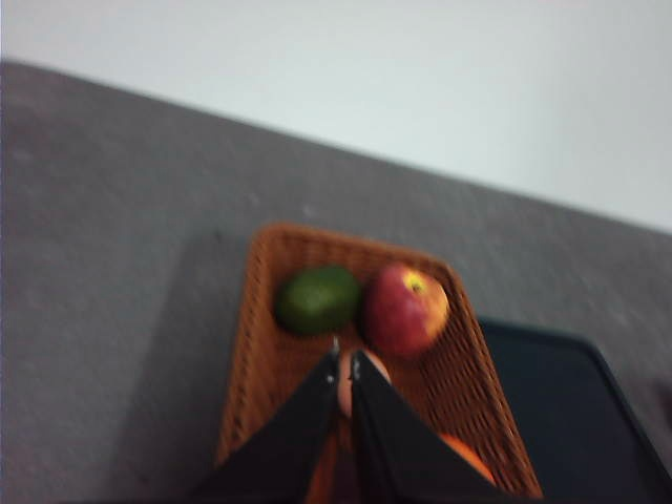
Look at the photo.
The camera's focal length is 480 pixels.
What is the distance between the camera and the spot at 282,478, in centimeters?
7.3
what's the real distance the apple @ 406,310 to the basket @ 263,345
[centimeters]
11.5
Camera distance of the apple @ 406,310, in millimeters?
376
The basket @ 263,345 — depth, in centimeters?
33.8
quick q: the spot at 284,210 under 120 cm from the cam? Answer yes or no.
yes
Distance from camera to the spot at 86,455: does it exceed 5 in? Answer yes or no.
yes
